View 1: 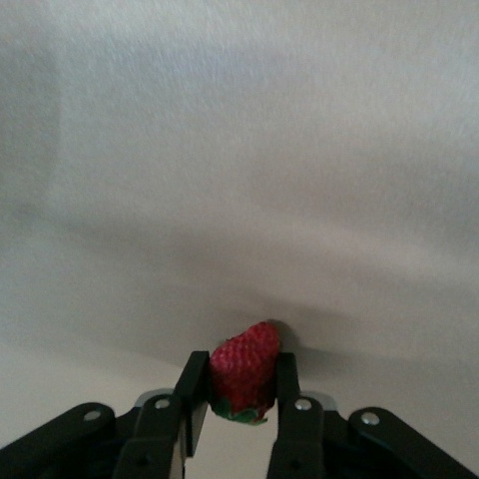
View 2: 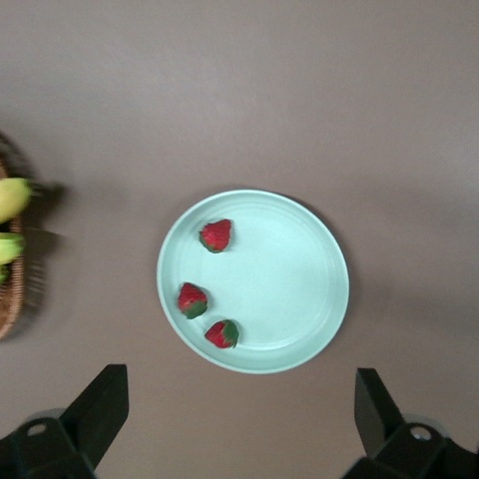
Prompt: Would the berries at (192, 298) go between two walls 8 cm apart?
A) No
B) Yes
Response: B) Yes

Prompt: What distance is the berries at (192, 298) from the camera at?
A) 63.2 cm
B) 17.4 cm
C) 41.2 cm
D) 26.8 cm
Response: C) 41.2 cm

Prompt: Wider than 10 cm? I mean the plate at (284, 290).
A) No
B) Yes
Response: B) Yes

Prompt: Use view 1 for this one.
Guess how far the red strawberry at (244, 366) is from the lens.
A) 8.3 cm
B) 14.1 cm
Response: B) 14.1 cm

